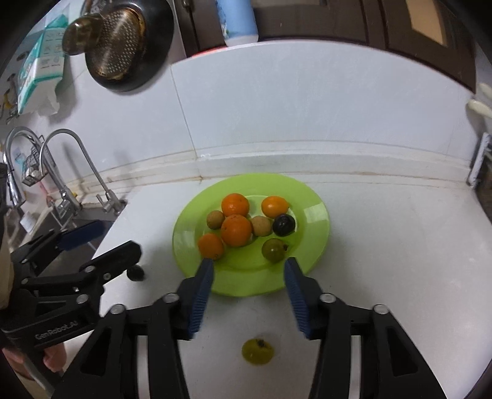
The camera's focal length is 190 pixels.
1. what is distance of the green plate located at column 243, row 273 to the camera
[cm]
21.0
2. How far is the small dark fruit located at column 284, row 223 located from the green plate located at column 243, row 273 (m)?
0.079
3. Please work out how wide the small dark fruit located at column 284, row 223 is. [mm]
30
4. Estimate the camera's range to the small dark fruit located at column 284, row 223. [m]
0.232
